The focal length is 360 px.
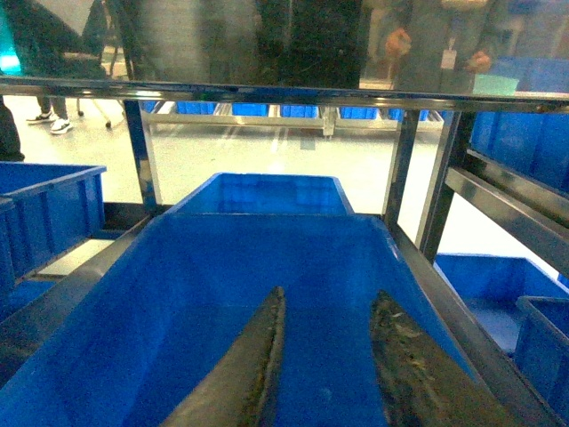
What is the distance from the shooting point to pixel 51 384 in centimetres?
26.8

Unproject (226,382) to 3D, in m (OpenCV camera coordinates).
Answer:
(-0.012, 0.030, 0.066)

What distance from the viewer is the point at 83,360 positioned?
0.309m

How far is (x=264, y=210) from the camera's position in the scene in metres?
1.007

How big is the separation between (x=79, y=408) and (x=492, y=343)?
1.594 ft

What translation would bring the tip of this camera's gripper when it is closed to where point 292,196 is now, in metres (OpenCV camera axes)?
(0.001, -0.094, 0.898)

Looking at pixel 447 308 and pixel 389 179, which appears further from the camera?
pixel 389 179

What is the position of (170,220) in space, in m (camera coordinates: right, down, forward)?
(-0.178, -0.002, 0.533)

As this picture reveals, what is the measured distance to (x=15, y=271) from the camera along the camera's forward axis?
2.232 feet

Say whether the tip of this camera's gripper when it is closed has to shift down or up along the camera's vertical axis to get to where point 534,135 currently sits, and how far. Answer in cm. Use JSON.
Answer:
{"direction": "up", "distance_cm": 19.0}

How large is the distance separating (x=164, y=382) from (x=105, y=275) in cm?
16.5

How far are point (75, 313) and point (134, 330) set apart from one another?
112 mm

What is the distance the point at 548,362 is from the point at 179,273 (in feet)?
2.076

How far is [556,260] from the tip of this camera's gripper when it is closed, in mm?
558

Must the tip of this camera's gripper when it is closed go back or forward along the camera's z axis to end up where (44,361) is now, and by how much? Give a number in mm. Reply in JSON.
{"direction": "forward", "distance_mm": 160}

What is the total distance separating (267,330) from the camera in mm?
79

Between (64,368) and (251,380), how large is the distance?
0.290m

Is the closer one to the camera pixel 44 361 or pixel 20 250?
pixel 44 361

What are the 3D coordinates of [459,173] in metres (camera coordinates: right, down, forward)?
(0.388, -0.110, 0.814)

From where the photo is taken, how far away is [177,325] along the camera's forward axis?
535 millimetres

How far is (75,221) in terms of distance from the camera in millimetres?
896

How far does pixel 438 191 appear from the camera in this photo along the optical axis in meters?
0.891

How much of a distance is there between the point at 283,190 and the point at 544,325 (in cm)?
65.2

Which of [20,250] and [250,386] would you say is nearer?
[250,386]

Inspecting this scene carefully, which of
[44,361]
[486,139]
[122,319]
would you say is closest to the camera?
[44,361]

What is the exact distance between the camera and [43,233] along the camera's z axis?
767 mm

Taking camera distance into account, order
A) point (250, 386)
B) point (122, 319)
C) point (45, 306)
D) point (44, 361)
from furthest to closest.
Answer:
1. point (45, 306)
2. point (122, 319)
3. point (44, 361)
4. point (250, 386)
